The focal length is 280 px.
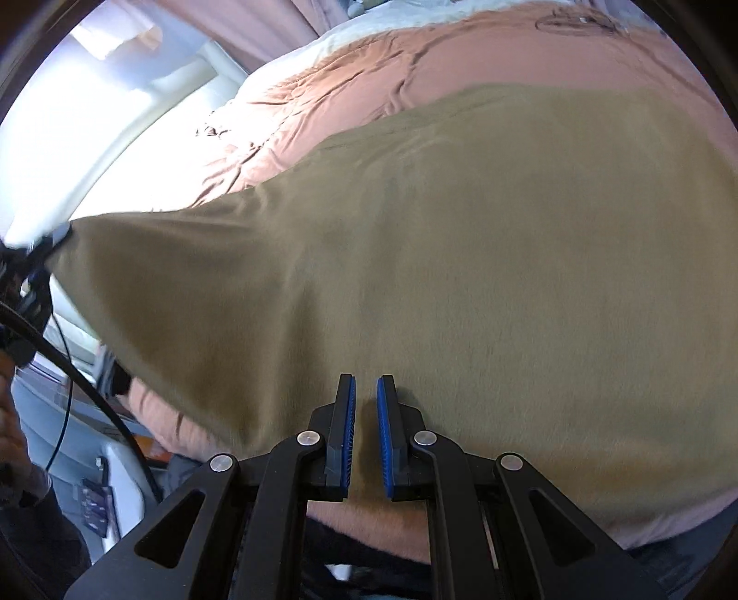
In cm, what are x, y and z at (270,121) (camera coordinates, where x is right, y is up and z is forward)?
(-28.8, 57.7, 72.0)

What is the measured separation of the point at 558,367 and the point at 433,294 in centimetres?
6.9

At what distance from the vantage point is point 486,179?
163 millimetres

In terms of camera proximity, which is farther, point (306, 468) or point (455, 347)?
point (455, 347)

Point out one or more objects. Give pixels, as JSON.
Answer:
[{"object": "cover", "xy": [369, 106]}, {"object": "black cable", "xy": [92, 393]}]

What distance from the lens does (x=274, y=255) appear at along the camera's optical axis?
0.186 meters

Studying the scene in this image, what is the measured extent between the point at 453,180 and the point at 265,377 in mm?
165

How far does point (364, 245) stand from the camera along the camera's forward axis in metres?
0.168

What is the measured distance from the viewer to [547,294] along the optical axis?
117 mm

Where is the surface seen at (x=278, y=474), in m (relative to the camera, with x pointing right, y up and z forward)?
(-0.022, -0.042, 0.065)

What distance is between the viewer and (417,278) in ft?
0.482

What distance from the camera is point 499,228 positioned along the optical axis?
14.4cm

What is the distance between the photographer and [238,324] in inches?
6.34

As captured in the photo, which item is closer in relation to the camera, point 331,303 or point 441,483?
point 441,483

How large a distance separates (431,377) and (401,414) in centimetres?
2.9

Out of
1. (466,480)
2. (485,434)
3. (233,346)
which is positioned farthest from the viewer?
(233,346)

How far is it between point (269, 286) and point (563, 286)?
6.44 inches

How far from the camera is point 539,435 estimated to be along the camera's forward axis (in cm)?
9.2
